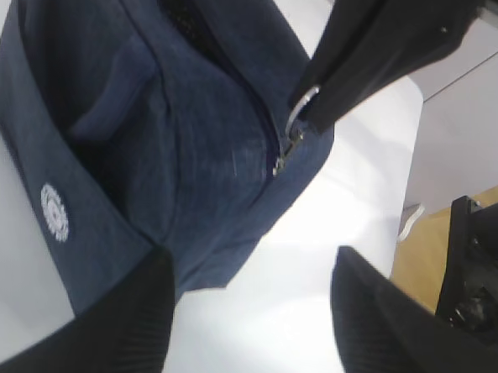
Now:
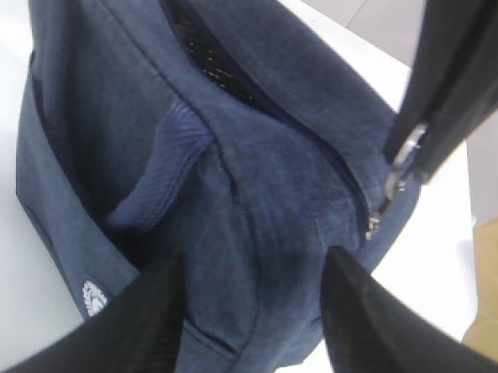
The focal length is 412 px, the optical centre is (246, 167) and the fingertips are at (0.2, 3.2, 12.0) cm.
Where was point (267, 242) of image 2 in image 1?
[189, 157]
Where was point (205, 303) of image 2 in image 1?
[139, 205]
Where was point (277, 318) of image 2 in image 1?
[189, 218]
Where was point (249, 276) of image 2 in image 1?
[171, 181]
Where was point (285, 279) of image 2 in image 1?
[199, 188]
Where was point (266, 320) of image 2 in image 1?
[181, 217]
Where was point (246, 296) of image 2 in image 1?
[168, 198]
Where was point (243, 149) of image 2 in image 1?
[181, 83]
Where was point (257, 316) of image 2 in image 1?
[174, 214]
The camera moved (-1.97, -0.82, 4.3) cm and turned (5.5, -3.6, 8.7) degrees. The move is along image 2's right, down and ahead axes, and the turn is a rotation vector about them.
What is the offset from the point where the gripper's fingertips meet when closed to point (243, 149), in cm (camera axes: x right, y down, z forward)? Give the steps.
In image 1: (181, 83)
Lens distortion: small
Without the rotation = (181, 83) rotated by (-5.5, 3.6, -8.7) degrees = (199, 132)
Shift in x = 199 - 243 = -44 px
Pixels from centre = 199 - 246 = -47 px
Depth = (focal length * move right - pixels from centre * move ahead) / shift = (412 * (-1.97) - (-47) * 4.3) / (-44) = (-811.64 - (-202.1)) / (-44) = -609.54 / (-44) = 13.9 cm
Right of the camera = (x - centre x) * depth / focal length = (243 - 246) * 13.9 / 412 = -0.1 cm
Down from the camera = (y - centre y) * depth / focal length = (149 - 167) * 13.9 / 412 = -0.6 cm
From the fingertips = (right, down, depth) - fingertips = (-0.1, -0.6, 13.9) - (0.2, 3.2, 12.0) = (-0.3, -3.8, 1.9) cm
Between the fingers? no
